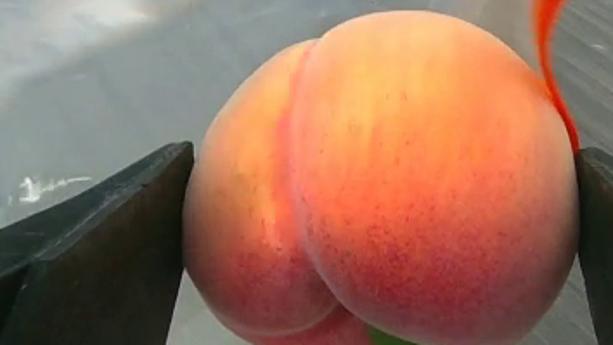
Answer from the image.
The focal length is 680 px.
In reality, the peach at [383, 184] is 6.9 cm wide.
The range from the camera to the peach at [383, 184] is 10.7 cm.
